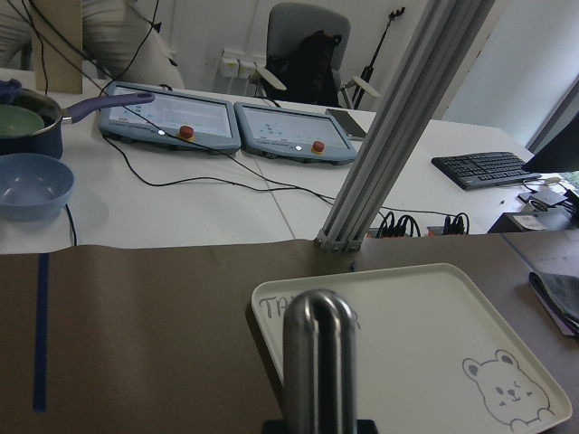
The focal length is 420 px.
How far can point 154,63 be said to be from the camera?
47.63 inches

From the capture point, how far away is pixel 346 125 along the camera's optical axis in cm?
126.7

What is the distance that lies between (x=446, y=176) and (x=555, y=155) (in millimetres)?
273

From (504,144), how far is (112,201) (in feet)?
4.682

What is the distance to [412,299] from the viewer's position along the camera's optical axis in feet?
2.032

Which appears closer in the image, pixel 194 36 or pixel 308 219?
pixel 308 219

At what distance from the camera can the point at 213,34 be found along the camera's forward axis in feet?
7.600

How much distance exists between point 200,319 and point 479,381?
1.192 ft

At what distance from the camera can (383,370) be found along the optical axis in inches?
20.02

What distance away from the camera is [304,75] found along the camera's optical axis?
190.1 centimetres

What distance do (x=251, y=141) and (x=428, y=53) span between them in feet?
1.899

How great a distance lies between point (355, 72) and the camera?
280.7cm

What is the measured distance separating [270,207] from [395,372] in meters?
0.435

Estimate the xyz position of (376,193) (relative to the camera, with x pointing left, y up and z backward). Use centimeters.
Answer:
(-12.1, 3.6, -58.7)

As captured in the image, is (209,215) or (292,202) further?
(292,202)

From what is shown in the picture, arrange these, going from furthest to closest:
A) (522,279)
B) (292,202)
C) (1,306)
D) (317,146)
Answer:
(317,146), (292,202), (522,279), (1,306)

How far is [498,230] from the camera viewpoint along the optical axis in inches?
40.84

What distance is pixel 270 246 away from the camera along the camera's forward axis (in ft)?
2.004

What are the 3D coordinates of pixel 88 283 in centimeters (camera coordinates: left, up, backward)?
(22.5, -7.2, -47.0)

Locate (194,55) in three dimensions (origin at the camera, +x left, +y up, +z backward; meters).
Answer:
(0.536, 0.917, -2.351)

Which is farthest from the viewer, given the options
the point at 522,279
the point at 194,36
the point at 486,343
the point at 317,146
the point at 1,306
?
the point at 194,36

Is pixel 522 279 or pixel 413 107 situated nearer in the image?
pixel 413 107

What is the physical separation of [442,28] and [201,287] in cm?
39.8
